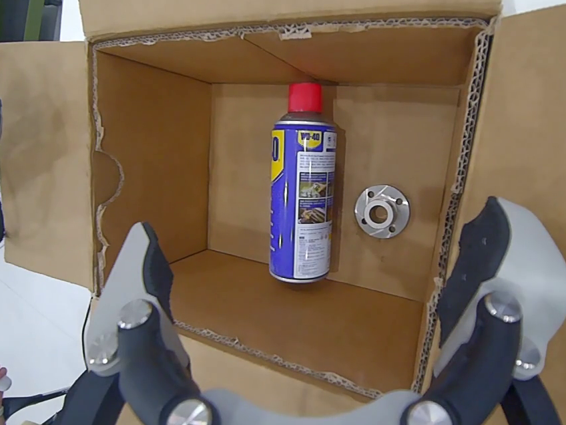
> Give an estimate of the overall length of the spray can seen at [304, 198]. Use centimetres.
about 19.4 centimetres
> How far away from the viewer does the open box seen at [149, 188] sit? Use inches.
about 13.1 inches
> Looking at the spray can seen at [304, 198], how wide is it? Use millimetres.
about 63 millimetres
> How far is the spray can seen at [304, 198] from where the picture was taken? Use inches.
about 12.0 inches
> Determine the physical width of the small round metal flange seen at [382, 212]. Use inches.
about 2.3 inches
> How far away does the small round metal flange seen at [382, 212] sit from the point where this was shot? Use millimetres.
about 335 millimetres
